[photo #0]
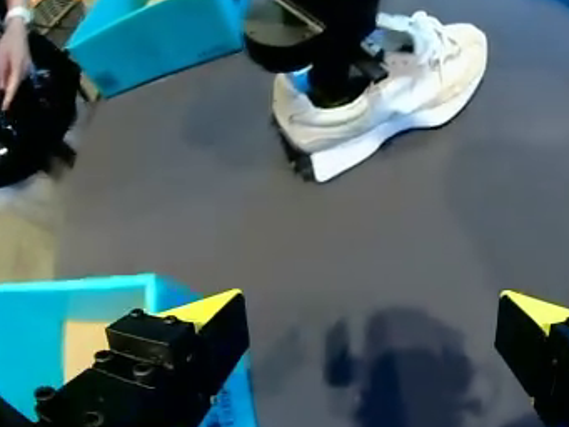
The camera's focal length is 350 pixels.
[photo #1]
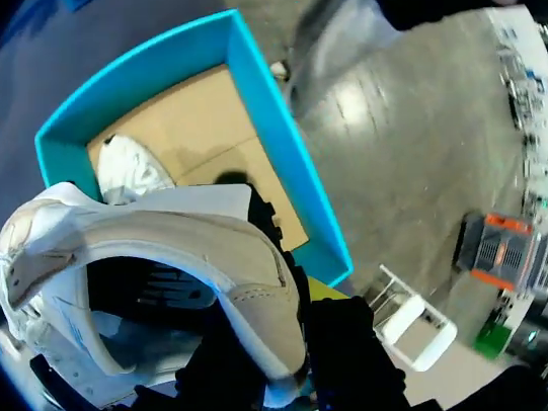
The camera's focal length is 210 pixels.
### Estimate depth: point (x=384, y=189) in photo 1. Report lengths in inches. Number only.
55.2

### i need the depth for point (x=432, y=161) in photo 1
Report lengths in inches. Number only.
59.7

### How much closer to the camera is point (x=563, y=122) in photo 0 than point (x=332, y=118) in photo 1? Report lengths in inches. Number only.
34.4

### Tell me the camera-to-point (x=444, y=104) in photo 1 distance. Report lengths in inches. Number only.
58.0

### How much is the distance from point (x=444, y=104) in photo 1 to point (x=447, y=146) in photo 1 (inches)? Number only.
17.6

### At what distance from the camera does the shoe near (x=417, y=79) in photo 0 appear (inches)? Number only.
12.5

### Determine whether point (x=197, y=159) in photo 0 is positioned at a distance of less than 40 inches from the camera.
yes

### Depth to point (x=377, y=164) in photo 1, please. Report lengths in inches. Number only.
53.0

